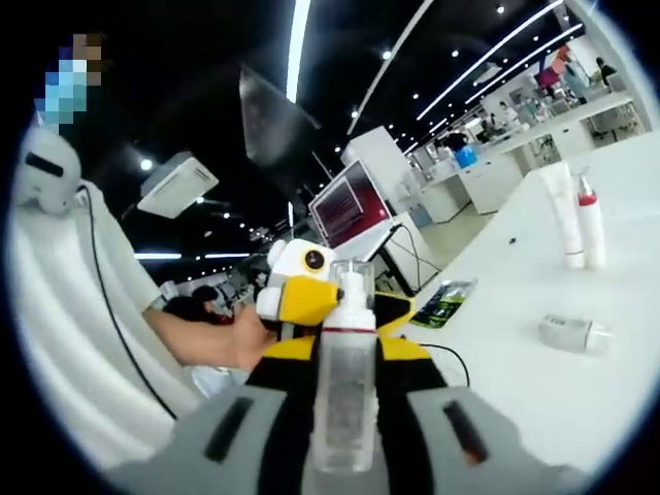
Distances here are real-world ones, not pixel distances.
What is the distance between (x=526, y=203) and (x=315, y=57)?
109.63 inches

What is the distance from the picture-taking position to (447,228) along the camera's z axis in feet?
11.252

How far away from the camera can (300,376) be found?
0.072 m

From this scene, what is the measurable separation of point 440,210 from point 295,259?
4.000 metres

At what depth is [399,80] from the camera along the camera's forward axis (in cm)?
330.1

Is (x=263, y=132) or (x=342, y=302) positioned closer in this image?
(x=342, y=302)

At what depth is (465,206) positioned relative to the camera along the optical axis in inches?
146.10

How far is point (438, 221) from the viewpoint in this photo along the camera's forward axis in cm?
390.2

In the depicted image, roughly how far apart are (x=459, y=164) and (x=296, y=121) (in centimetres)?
301.3

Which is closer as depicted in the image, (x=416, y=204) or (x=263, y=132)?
(x=263, y=132)

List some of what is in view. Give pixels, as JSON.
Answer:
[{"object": "clear spray bottle", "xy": [347, 382]}]

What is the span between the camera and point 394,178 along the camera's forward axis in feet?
15.063

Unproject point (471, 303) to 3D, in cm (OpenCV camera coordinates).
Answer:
(25.9, 12.5, 37.4)

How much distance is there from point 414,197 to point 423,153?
1.784 metres

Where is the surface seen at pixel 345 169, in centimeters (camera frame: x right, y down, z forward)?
(0.5, -25.3, 72.5)

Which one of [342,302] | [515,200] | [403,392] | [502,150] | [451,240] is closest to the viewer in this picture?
[403,392]

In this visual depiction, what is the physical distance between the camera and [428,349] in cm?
34.4

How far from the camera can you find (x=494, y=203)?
2487 mm
